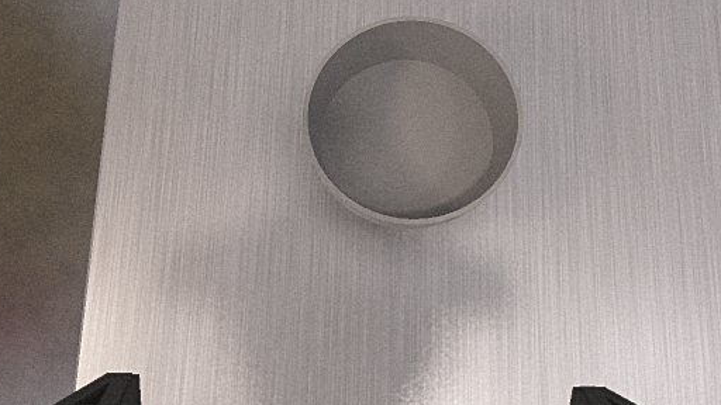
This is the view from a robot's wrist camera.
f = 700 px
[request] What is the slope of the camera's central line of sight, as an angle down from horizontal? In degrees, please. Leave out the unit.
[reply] 79
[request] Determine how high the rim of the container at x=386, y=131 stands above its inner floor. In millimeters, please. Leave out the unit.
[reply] 37
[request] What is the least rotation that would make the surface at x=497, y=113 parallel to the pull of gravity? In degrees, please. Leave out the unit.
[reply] 8
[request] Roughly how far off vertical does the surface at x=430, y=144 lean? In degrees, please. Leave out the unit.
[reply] 90
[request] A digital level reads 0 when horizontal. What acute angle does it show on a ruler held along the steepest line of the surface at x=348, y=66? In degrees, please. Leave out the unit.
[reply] 82
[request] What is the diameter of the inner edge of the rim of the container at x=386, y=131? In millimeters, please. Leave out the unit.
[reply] 91
